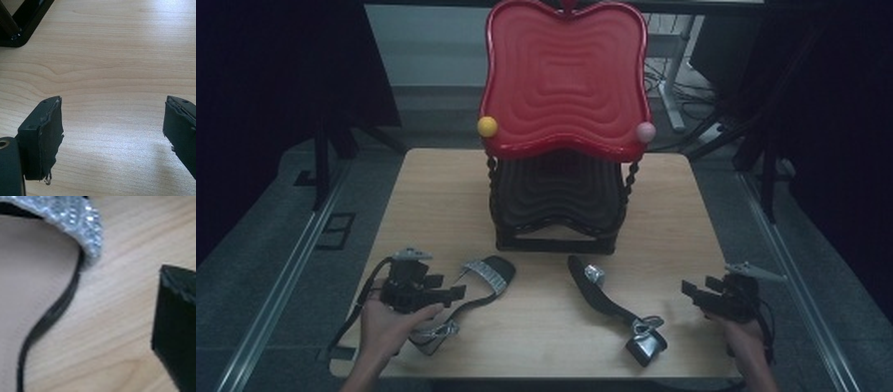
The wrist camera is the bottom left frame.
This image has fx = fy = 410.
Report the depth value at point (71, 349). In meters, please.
roughly 0.209 meters
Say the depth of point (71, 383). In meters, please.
roughly 0.203 meters
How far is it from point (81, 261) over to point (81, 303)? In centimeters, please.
roughly 2.2 centimeters
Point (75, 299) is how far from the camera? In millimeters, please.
roughly 221 millimeters
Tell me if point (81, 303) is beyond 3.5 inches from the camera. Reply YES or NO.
YES
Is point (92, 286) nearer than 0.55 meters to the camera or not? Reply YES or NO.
YES
